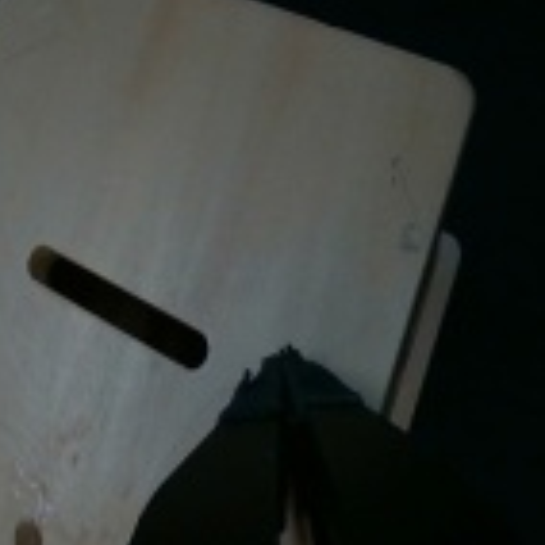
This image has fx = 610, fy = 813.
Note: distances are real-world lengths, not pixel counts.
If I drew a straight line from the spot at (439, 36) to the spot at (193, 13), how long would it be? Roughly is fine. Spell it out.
One hundred fifty-eight millimetres
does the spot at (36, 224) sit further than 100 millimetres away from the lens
Yes
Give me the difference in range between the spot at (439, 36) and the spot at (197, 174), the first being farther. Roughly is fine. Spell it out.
One hundred thirty millimetres
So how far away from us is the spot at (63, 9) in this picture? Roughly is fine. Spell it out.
One hundred seventy-two millimetres
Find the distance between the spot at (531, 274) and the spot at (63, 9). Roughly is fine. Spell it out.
One hundred ninety-four millimetres
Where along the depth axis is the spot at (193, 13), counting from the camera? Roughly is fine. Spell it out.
One hundred sixty-one millimetres
